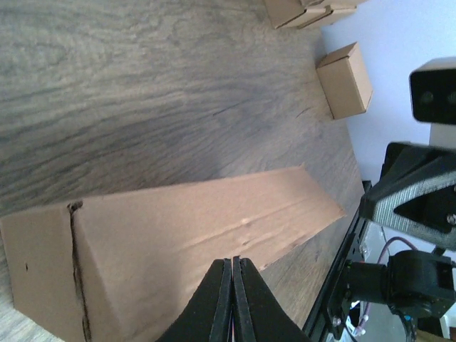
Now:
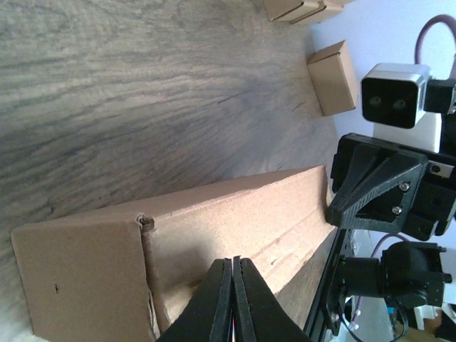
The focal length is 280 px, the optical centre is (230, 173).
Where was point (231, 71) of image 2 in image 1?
[229, 83]
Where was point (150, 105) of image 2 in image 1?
[143, 122]
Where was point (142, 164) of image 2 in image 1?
[133, 176]
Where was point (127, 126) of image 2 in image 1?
[120, 143]
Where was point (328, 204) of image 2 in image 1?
moved
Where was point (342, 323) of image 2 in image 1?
[345, 328]
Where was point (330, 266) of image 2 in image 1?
[335, 271]
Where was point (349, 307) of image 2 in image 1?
[356, 312]
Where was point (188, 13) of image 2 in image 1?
[184, 32]
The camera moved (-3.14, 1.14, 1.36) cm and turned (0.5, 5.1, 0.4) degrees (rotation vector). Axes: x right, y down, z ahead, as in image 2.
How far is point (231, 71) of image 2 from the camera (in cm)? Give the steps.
In image 1: (229, 83)
Lens distortion: small
Corrected for the turn = (229, 83) rotated by (-0.5, -5.1, -0.4) degrees = (203, 85)
Shift in x = 203 − 231 = -28 px
Pixels from centre = 203 − 230 = -27 px
Depth = (focal length × move right − pixels from centre × move ahead) ÷ shift = (280 × (-3.14) − (-27) × 1.36) ÷ (-28) = (-879.2 − (-36.72)) ÷ (-28) = -842.48 ÷ (-28) = 30.1 cm
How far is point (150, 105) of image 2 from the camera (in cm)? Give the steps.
In image 1: (143, 122)
Lens distortion: small
Corrected for the turn = (143, 122) rotated by (-0.5, -5.1, -0.4) degrees = (115, 124)
Shift in x = 115 − 150 = -35 px
Pixels from centre = 115 − 230 = -115 px
Depth = (focal length × move right − pixels from centre × move ahead) ÷ shift = (280 × (-3.14) − (-115) × 1.36) ÷ (-35) = (-879.2 − (-156.4)) ÷ (-35) = -722.8 ÷ (-35) = 20.7 cm
